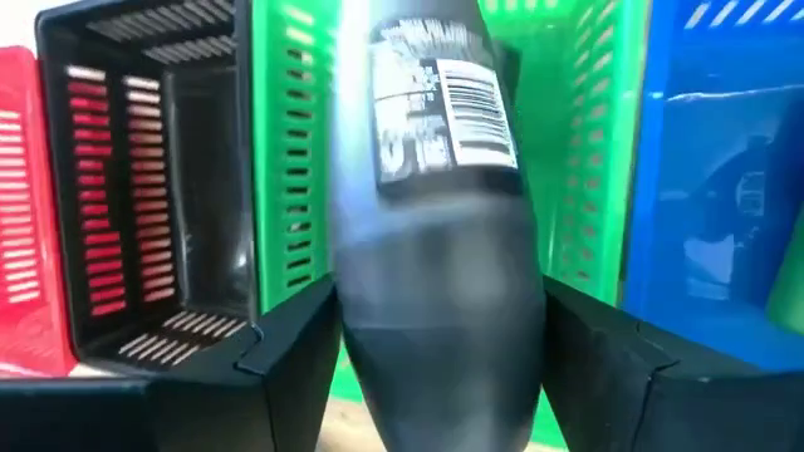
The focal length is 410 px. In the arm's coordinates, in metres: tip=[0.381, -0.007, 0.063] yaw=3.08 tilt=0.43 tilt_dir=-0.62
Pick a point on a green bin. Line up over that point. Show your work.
Green bin: at (292, 150)
Spot straight below the gripper: (440, 295)
Error right in the image ≈ -0.067 m
Error up in the image ≈ 0.040 m
Image right, in the arm's axes = (cos(yaw), sin(yaw)) = (cos(3.08), sin(3.08)) = (-0.998, 0.062)
Image up, in the arm's axes = (-sin(yaw), cos(yaw)) = (-0.062, -0.998)
Move = error right * image right + error up * image up = -0.067 * (-0.998, 0.062) + 0.040 * (-0.062, -0.998) = (0.064, -0.044) m
Goal = tip + move = (0.381, -0.007) + (0.064, -0.044) = (0.445, -0.051) m
Distance to move = sqrt(0.064^2 + (-0.044)^2) = 0.078 m
Lined up to begin with (within 0.02 m)? 0.078 >= 0.02, so no
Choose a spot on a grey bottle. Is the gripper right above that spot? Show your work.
Grey bottle: at (437, 188)
Spot straight below the gripper: (440, 295)
Error right in the image ≈ 0.007 m
Error up in the image ≈ 0.029 m
Image right, in the arm's axes = (cos(yaw), sin(yaw)) = (cos(3.08), sin(3.08)) = (-0.998, 0.062)
Image up, in the arm's axes = (-sin(yaw), cos(yaw)) = (-0.062, -0.998)
Move = error right * image right + error up * image up = 0.007 * (-0.998, 0.062) + 0.029 * (-0.062, -0.998) = (-0.009, -0.029) m
Goal = tip + move = (0.381, -0.007) + (-0.009, -0.029) = (0.372, -0.036) m
Distance to move = sqrt((-0.009)^2 + (-0.029)^2) = 0.030 m
Lined up (within 0.02 m)? 0.030 >= 0.02, so no
